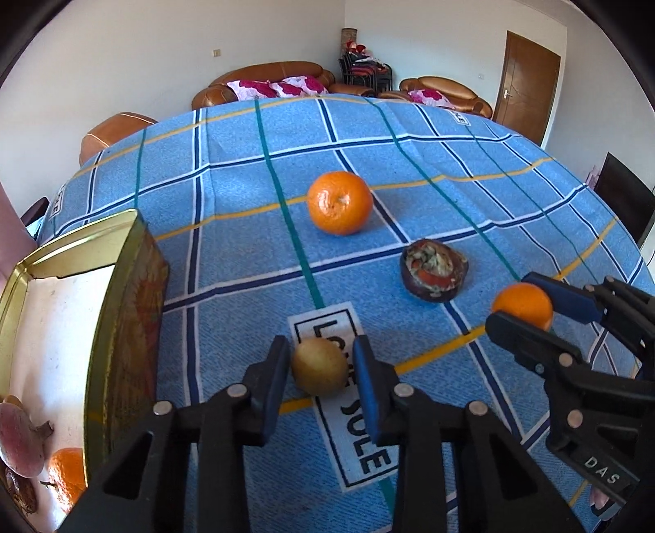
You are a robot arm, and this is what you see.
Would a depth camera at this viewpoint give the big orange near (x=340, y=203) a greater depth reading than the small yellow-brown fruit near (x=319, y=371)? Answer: yes
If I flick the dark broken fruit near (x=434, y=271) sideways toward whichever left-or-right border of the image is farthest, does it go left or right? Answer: left
